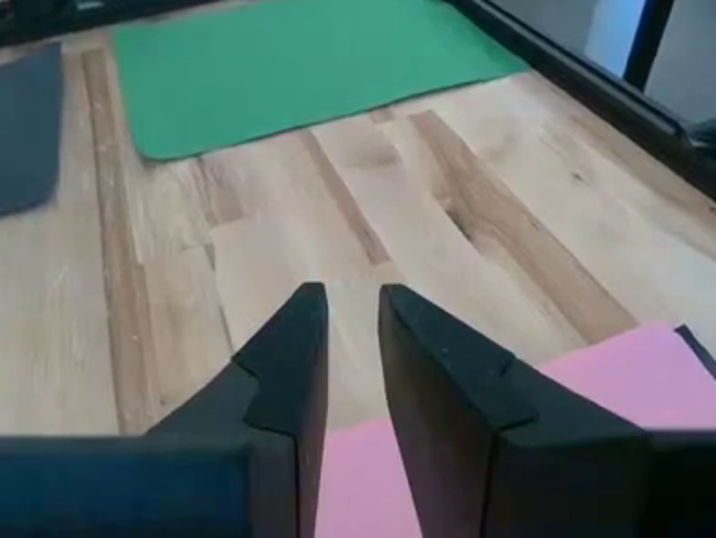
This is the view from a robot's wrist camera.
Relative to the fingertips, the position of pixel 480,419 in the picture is lower.
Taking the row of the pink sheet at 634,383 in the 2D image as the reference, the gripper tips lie above it.
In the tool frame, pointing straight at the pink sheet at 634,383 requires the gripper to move down.
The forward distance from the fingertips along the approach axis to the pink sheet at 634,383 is 12 centimetres.
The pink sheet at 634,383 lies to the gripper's right.
